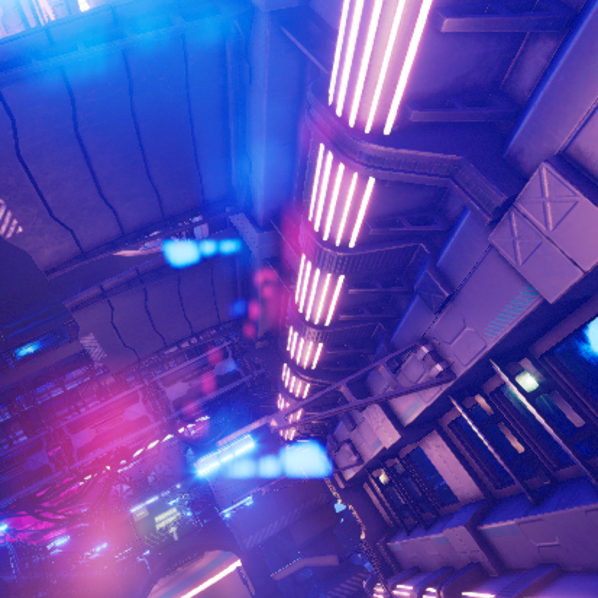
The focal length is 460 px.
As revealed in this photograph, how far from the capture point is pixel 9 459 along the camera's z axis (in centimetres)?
1987

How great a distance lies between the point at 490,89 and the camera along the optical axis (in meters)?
4.02

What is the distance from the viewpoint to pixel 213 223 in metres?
13.3

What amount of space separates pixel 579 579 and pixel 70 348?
825 inches

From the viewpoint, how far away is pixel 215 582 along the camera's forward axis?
6794cm

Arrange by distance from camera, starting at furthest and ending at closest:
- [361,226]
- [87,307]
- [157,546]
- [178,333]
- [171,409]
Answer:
[157,546], [171,409], [178,333], [87,307], [361,226]

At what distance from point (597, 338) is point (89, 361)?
21.9 meters

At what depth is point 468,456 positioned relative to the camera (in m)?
7.39

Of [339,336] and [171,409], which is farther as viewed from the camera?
[171,409]

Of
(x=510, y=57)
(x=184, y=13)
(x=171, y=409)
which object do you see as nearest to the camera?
(x=510, y=57)

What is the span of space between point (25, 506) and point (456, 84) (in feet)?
77.6

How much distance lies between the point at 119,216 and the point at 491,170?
6.50 meters

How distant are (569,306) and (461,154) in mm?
1770

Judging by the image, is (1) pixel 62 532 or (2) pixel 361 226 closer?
(2) pixel 361 226

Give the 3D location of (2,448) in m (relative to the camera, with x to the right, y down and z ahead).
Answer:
(-14.50, 7.28, 20.29)

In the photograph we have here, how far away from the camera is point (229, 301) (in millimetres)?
12754

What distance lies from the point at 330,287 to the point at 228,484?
67.4 feet

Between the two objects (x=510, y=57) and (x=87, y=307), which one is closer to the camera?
(x=510, y=57)

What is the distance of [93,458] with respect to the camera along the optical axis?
65.6 ft

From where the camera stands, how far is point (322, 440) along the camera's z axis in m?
12.4

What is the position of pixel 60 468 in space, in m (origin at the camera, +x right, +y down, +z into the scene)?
(-11.39, 8.08, 20.08)

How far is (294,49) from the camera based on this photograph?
6.65 meters

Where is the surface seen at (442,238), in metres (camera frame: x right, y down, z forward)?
(1.48, -0.62, 5.30)
